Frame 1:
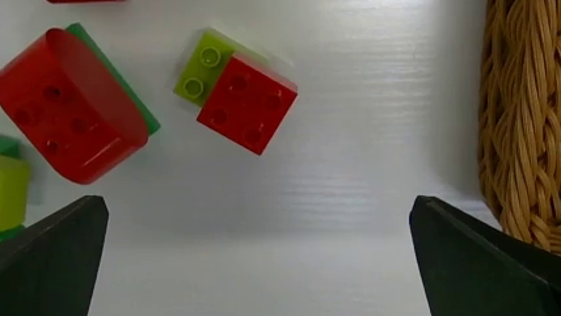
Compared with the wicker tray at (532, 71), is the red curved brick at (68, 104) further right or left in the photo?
left

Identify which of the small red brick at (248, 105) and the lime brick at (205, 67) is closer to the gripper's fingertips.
the small red brick

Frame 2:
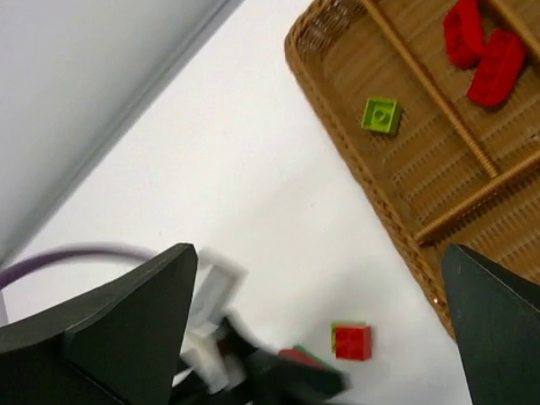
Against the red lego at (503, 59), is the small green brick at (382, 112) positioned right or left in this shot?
left

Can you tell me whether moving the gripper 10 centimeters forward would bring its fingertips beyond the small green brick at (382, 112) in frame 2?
no

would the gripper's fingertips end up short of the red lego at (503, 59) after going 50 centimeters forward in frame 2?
no

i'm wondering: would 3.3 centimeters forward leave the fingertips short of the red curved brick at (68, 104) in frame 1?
yes

